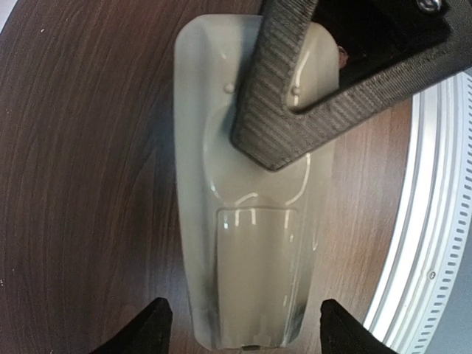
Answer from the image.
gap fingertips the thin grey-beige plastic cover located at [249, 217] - 4.9 cm
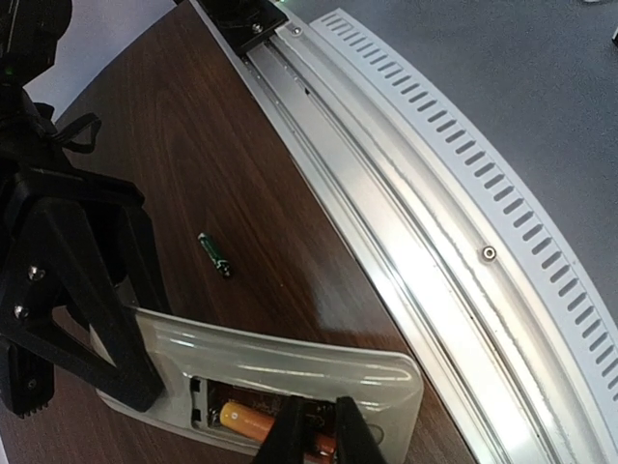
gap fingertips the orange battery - 2.8 cm
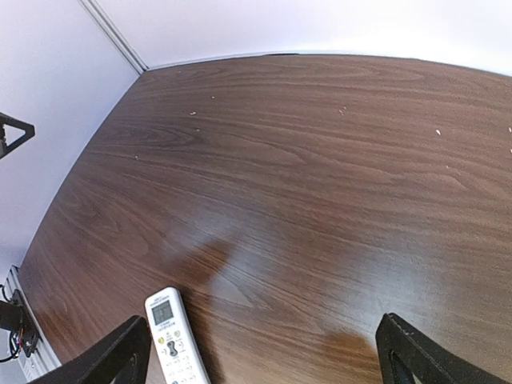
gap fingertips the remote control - 22.1 cm
